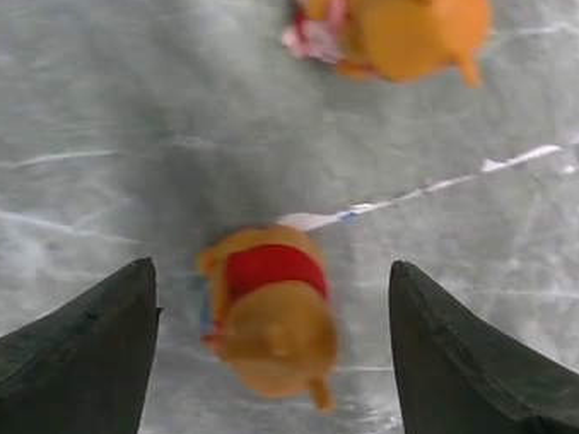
Q: Is the small orange bear toy @ (272, 334) more than 4 centimeters in width? Write 1 for yes and 0 for no.
A: 0
Q: Which is closer: the orange bear figurine @ (393, 9), the small orange bear toy @ (272, 334)?
A: orange bear figurine
